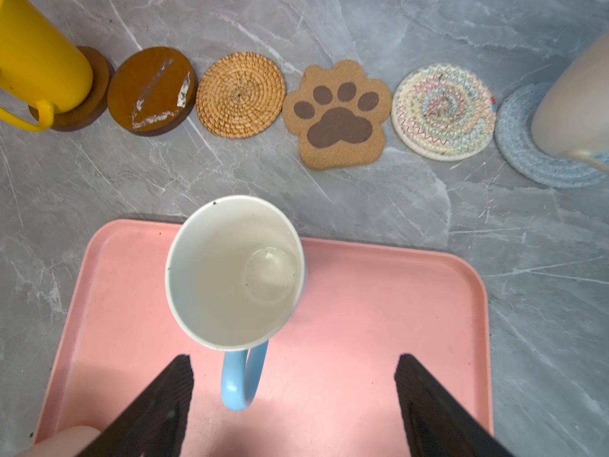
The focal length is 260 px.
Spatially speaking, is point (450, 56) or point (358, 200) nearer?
point (358, 200)

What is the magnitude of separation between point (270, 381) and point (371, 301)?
0.112 m

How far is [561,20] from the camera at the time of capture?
0.285 meters

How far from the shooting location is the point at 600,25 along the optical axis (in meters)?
0.280

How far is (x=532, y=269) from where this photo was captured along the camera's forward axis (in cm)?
23.6

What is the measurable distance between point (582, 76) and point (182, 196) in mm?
355

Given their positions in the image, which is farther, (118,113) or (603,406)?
(118,113)

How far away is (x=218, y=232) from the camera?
6.93 inches

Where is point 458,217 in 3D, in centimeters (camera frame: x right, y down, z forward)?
(14.8, -1.1, 25.0)

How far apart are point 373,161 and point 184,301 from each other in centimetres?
21.2

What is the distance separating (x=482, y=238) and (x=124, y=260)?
35.5 centimetres

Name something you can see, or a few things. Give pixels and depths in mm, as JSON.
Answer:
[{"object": "tray", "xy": [376, 316], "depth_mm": 234}, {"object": "plain white mug", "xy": [593, 90], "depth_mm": 184}, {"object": "upright yellow mug", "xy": [20, 51], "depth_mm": 225}, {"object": "grey marble bench", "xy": [336, 198], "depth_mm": 262}]

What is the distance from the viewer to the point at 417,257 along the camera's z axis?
9.36 inches

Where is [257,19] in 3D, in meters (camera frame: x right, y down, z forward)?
(-0.059, -0.248, 0.317)

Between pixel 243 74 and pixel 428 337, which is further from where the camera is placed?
pixel 243 74

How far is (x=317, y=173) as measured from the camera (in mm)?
269

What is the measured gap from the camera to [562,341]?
22.3 centimetres

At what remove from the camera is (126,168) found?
11.33 inches
